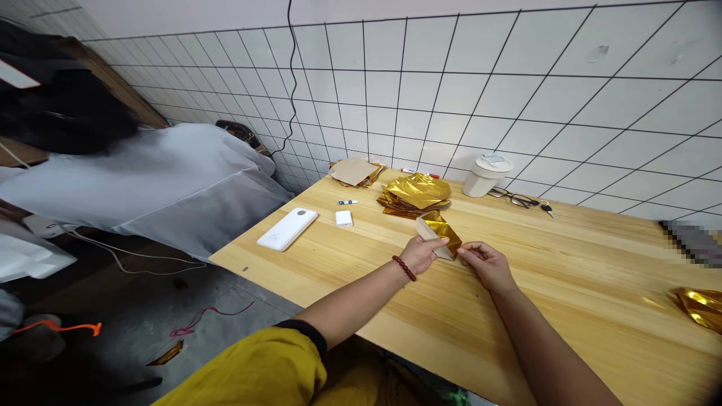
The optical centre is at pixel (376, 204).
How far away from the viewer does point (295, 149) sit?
84.4cm

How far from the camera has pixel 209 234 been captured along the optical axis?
491 millimetres

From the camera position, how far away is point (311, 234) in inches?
17.78

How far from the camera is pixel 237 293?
1077 millimetres

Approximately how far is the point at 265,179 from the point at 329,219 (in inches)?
11.03

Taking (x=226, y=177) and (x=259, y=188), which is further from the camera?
(x=259, y=188)

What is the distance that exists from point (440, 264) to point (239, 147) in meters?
0.641

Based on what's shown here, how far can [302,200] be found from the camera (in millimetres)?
547

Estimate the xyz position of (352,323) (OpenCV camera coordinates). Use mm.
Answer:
(-36, 237, 268)

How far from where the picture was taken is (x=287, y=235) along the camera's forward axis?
41.5cm

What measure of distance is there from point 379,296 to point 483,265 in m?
0.195

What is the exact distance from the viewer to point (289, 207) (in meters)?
0.524

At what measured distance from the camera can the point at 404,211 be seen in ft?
1.659

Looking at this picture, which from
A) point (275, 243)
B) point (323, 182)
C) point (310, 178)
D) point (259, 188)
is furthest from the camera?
point (310, 178)

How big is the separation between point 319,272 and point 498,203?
56.3 centimetres

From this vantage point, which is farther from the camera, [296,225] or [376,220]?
[376,220]

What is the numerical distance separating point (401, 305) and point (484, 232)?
30.8 cm

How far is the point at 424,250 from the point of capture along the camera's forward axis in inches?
13.37

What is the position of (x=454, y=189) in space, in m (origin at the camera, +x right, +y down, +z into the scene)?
(0.264, -0.069, 0.596)

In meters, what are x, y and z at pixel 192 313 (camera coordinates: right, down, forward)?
(-1.017, 0.799, 0.988)

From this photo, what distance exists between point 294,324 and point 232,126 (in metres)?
1.071

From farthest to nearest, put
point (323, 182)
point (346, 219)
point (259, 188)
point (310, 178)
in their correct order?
1. point (310, 178)
2. point (323, 182)
3. point (259, 188)
4. point (346, 219)

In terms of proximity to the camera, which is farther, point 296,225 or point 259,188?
point 259,188
